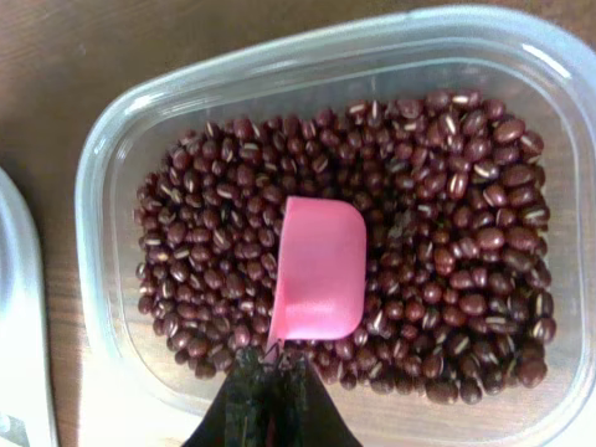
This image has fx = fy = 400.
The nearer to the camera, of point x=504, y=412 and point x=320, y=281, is point x=320, y=281.
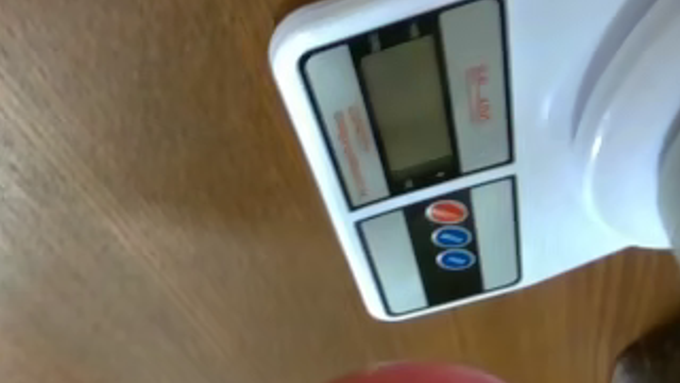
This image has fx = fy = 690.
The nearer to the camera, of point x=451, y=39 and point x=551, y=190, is point x=451, y=39.
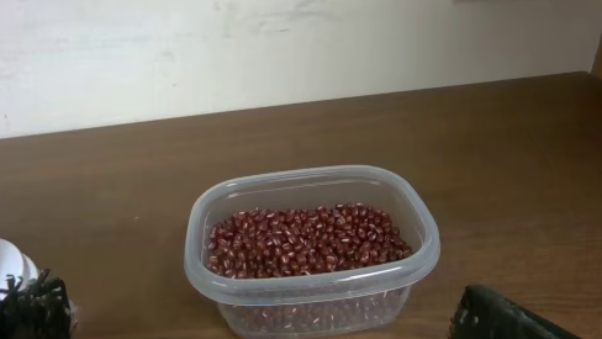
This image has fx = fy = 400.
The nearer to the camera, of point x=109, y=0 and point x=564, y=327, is point x=564, y=327.
